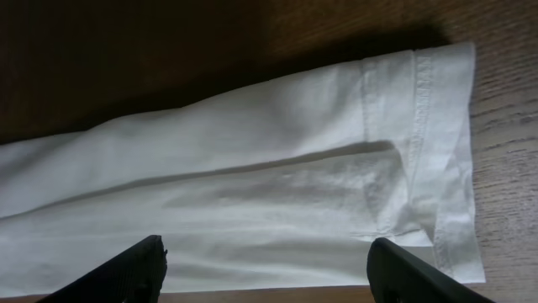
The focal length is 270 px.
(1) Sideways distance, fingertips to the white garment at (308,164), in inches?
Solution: Right 0.9 in
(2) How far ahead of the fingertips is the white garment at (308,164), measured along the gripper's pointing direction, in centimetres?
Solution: 5.7 cm
